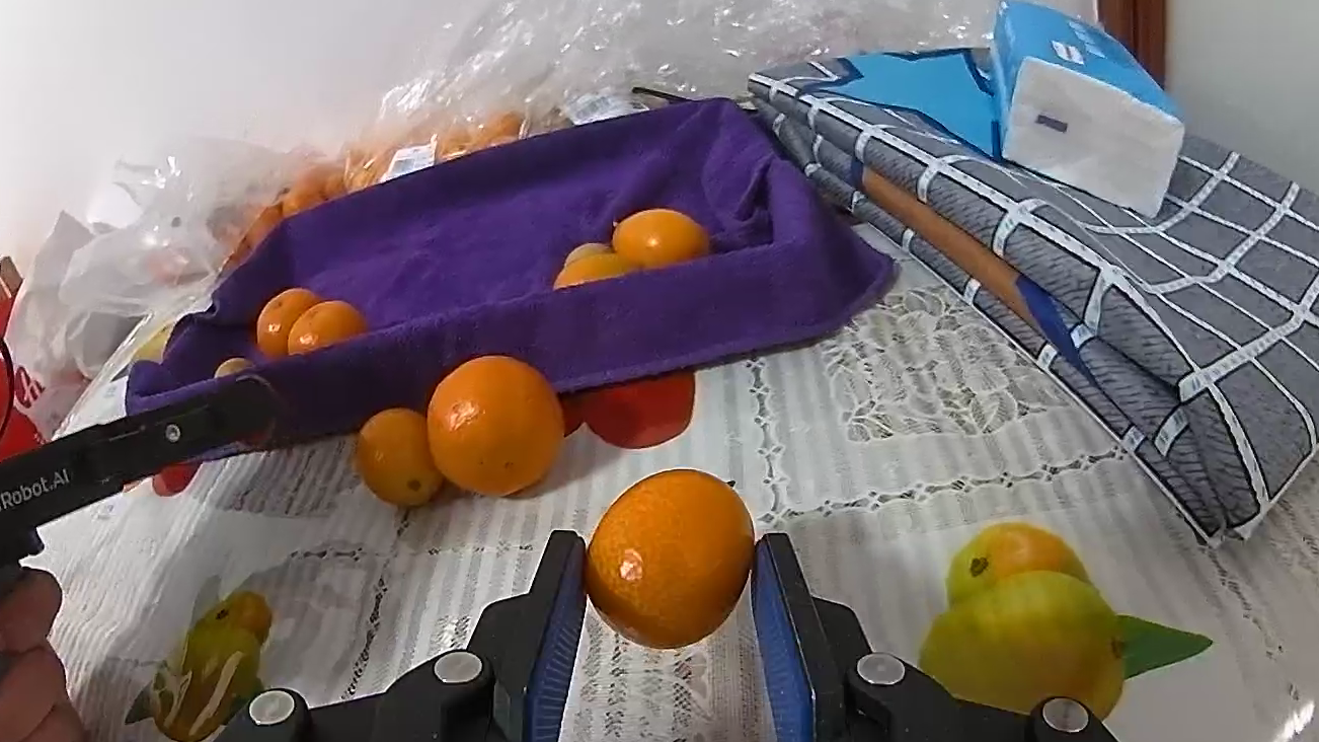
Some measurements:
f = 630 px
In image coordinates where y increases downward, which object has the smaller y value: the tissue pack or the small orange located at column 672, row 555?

the tissue pack

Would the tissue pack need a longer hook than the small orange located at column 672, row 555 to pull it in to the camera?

yes

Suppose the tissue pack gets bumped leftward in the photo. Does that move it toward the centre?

yes

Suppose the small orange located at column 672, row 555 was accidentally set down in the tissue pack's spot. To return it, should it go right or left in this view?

left

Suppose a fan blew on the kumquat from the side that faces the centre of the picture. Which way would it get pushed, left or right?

left

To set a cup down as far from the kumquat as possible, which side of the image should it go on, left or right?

right

